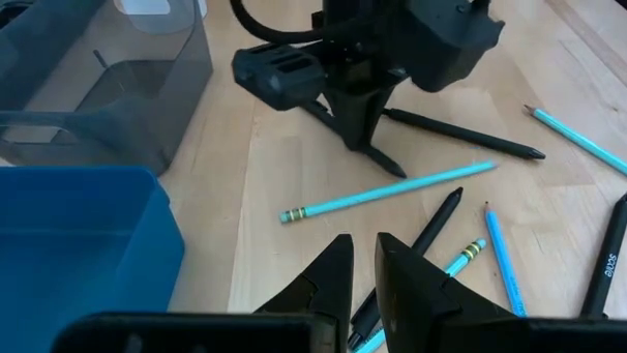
(1) Relative position in the image: is the black pen located at 364,320 right or left of the grey bin located at 105,81?
Solution: right
(2) Is the grey bin located at 105,81 positioned on the right or on the left of the pencil located at 490,216, as seen in the image?
Solution: left
(3) The pencil located at 490,216 stays where it is. Does the black pen located at 364,320 need to move up or down in the image to get there?
Solution: up
(4) If the grey bin located at 105,81 were pushed to the pencil located at 490,216, would it move closer to the viewer or farther from the viewer?
Solution: closer
(5) With the camera as the reference point, is the black pen located at 364,320 closer or farther than the grey bin located at 105,81?
Solution: closer
(6) In this photo, would you say the black pen located at 364,320 is down or up from the grey bin located at 105,81?
Solution: down
